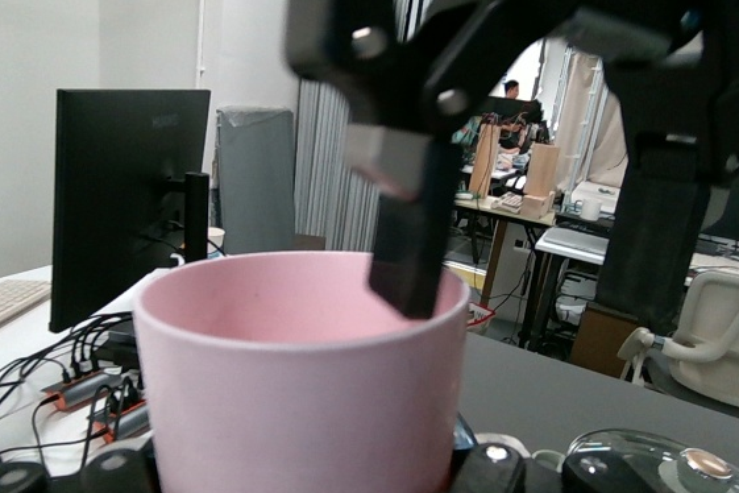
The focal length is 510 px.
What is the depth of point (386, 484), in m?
0.09
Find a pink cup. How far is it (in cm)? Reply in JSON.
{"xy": [301, 400], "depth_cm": 7.9}
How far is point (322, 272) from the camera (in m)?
0.14
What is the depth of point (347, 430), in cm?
8.2
